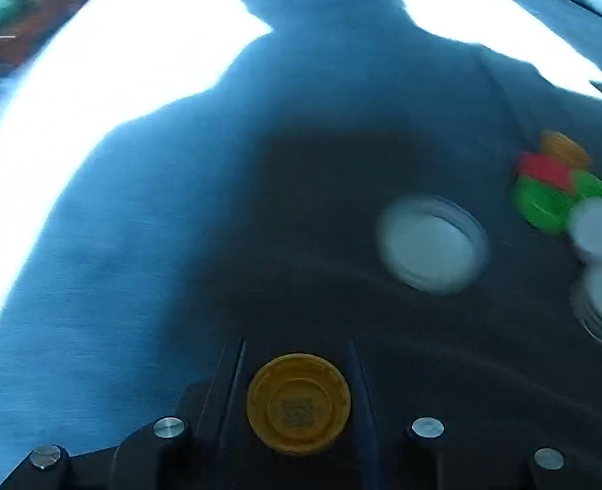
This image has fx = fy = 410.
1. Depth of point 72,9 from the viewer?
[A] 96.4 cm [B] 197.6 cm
A
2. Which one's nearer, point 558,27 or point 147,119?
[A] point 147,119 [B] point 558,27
A
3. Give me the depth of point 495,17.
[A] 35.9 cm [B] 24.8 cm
A
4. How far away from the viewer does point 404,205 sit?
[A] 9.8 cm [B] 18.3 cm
B
